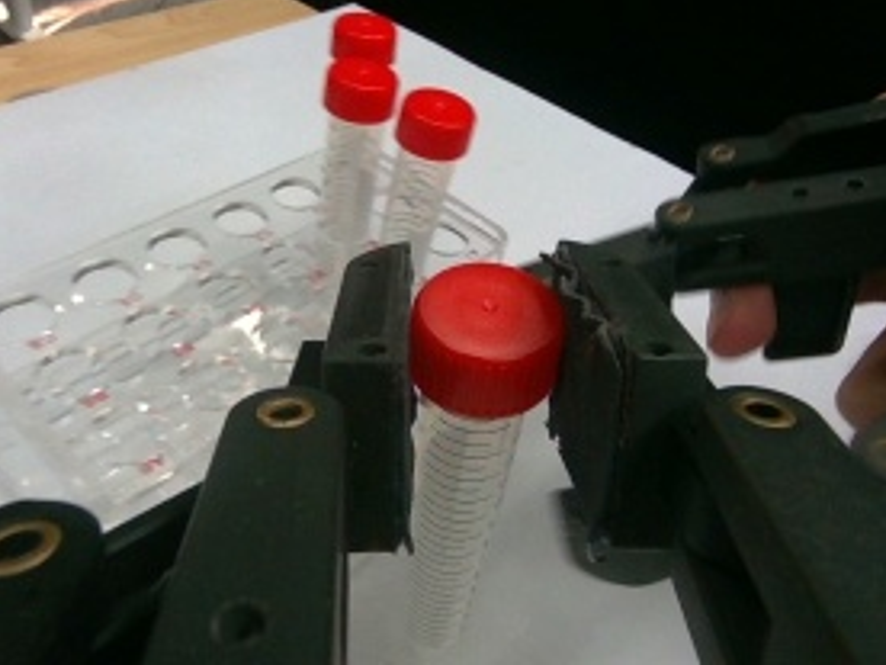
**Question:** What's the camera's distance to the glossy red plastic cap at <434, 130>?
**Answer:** Depth: 18.3 cm.

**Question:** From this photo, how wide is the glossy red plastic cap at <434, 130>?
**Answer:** Close to 1.9 cm.

